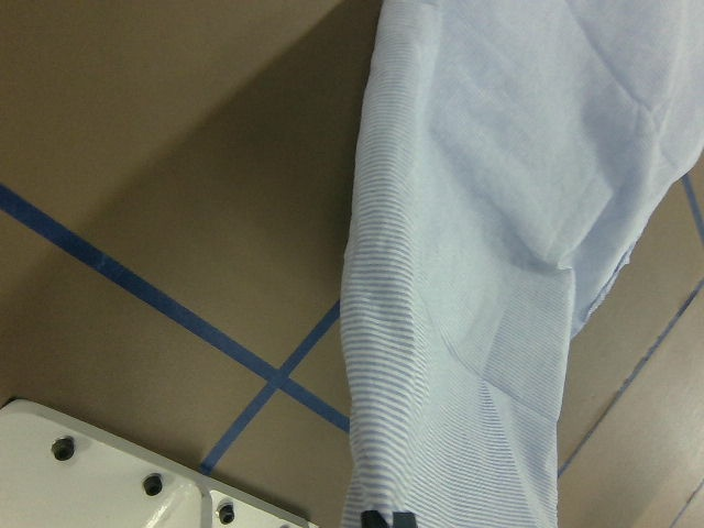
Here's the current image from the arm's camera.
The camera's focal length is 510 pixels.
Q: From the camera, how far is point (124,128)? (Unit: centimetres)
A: 24.9 centimetres
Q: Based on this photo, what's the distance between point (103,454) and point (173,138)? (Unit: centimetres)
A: 17.4 centimetres
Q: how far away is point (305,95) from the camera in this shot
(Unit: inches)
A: 11.2 inches
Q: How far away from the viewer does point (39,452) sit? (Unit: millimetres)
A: 259 millimetres
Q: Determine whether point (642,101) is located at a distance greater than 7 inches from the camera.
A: yes
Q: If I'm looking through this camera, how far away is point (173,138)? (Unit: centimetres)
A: 26.1 centimetres
